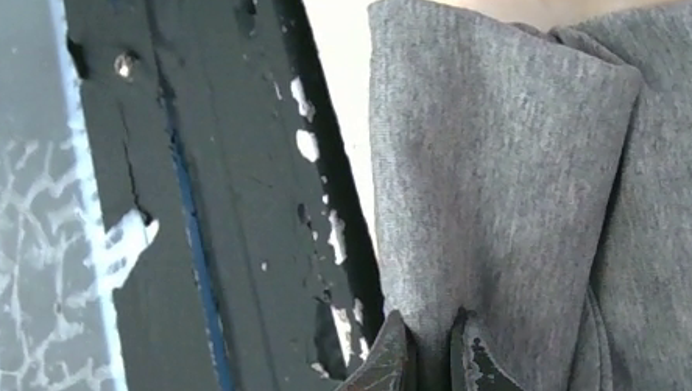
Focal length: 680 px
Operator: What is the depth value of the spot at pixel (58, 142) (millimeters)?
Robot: 316 millimeters.
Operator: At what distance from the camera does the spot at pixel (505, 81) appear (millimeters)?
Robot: 144 millimeters.
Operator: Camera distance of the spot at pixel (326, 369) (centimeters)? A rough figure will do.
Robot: 20 centimeters.
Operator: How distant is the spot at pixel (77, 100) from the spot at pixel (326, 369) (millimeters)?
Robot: 175 millimeters.
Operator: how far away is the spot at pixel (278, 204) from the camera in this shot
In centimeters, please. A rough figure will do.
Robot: 22 centimeters.
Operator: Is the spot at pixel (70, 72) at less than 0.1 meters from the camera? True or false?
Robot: False.
